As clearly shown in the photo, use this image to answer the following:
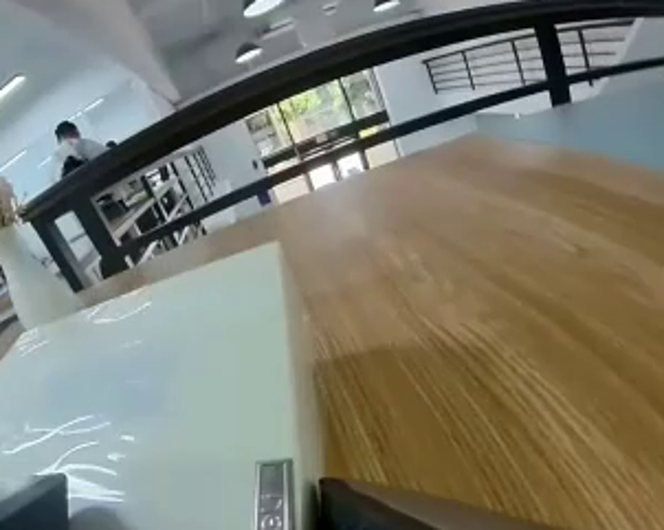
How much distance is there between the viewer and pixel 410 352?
238 millimetres

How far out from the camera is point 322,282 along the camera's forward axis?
35.1 cm

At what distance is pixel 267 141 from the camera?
23.279ft

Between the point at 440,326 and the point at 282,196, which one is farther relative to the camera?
the point at 282,196

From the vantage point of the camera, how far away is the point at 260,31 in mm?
5604

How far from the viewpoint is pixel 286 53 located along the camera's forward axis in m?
6.327

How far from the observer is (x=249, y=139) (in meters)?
6.889

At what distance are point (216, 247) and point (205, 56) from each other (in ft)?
23.023

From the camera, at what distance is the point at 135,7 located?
3.619 m

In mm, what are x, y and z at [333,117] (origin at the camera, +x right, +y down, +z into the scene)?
(159, -3091, 7191)

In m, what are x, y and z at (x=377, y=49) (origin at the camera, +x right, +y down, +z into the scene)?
(0.131, -0.481, 0.750)

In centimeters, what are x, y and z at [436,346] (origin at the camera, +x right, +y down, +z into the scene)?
(7.3, 5.3, 23.8)

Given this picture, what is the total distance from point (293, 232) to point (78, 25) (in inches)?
98.92

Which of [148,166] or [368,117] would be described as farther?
[368,117]

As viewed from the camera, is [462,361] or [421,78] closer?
[462,361]

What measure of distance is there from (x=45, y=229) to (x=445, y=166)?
0.909 meters

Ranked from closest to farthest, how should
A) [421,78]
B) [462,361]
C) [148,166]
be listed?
[462,361]
[148,166]
[421,78]

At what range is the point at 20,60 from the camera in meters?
2.896

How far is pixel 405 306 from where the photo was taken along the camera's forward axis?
0.926 feet

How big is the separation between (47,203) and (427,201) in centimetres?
80.4

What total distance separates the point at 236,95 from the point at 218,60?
6688mm

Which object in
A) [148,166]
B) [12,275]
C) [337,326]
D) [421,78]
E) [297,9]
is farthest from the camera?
[421,78]

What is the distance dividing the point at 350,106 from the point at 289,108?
1283 millimetres
